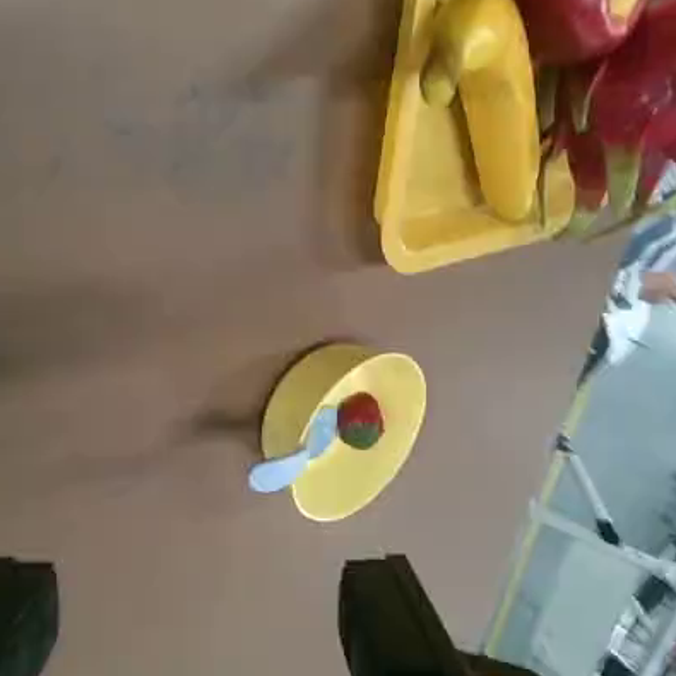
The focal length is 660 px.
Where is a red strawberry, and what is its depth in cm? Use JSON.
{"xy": [361, 420], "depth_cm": 44.3}
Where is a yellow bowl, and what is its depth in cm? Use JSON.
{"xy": [382, 445], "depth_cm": 45.8}
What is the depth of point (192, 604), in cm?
46.2
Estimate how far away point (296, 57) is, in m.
0.326
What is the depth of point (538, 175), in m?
0.429
